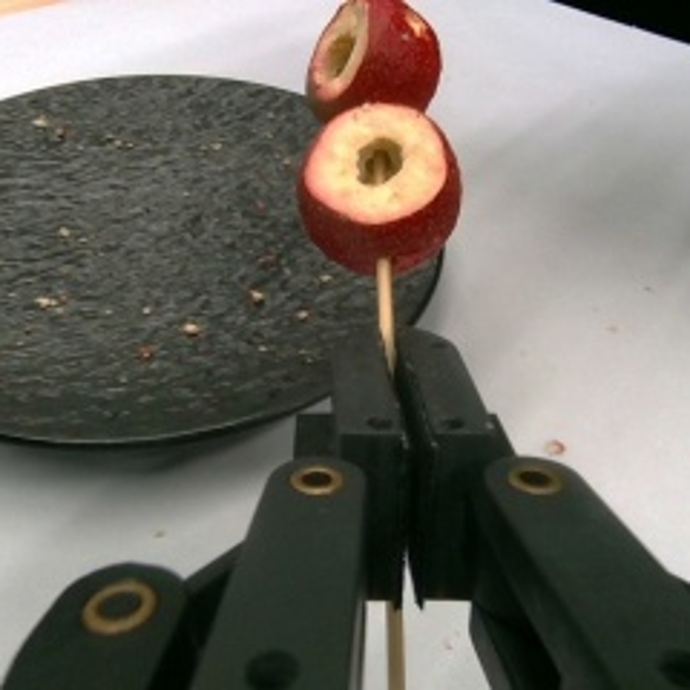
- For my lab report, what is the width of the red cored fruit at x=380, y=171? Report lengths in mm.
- 25mm
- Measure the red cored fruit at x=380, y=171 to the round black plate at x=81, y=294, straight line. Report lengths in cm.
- 14.2cm
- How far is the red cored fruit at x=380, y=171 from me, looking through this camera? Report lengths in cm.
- 9.9cm
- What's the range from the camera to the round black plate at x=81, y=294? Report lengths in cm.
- 20.8cm
